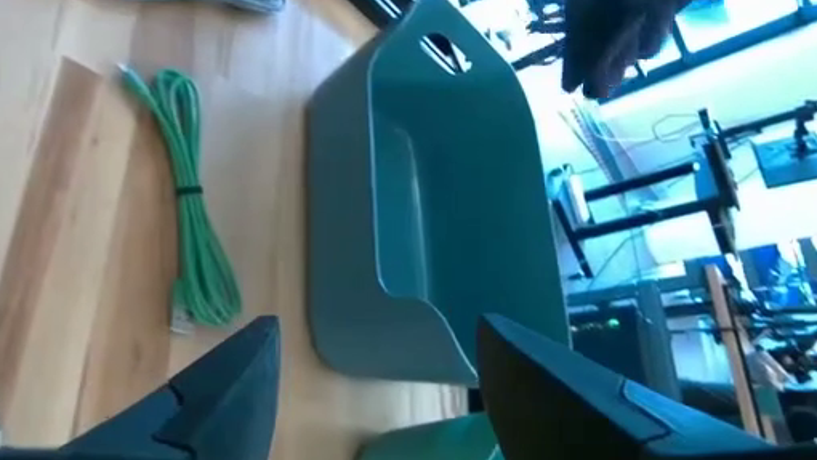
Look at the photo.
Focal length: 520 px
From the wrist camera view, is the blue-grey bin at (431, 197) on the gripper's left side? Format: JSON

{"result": false}

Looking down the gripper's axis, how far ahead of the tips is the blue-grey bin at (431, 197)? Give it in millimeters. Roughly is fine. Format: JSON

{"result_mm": 396}

